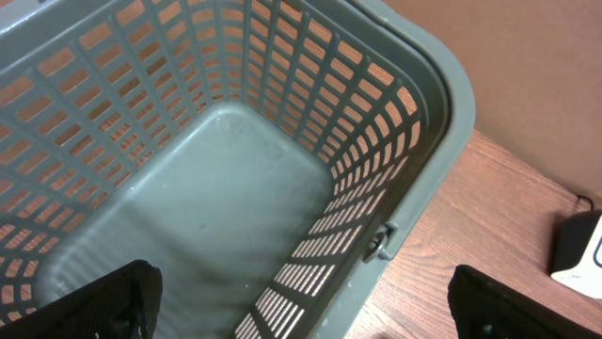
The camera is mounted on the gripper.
Query: Side offset from my fingertips to the grey plastic lattice basket @ 235,133? Spell it out.
Result: Left by one hundred one millimetres.
Query: How far forward along the approach axis does the grey plastic lattice basket @ 235,133 sit relative to the gripper's fingertips? Spell it out.
Result: Three hundred seventy-one millimetres.
